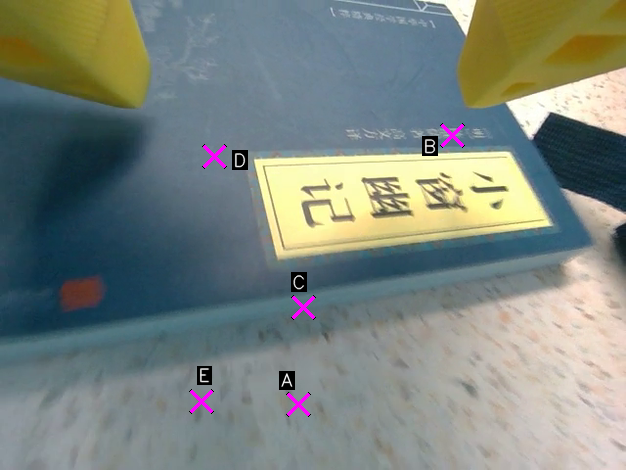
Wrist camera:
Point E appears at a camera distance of 3.2 inches.
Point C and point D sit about 1.8 inches from each other.
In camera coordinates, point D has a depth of 4.0 inches.
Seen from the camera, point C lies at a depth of 3.9 inches.
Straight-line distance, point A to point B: 3.9 inches.
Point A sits 3.5 inches from the camera.
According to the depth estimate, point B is 5.1 inches from the camera.
